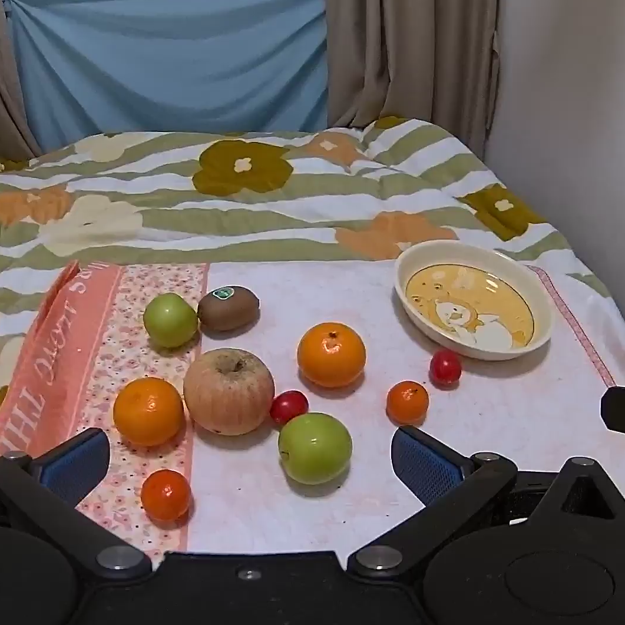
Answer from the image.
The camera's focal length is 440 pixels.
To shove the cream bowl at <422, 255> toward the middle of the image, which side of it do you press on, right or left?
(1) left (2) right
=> (2)
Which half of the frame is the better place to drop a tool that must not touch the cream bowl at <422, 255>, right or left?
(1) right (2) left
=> (2)
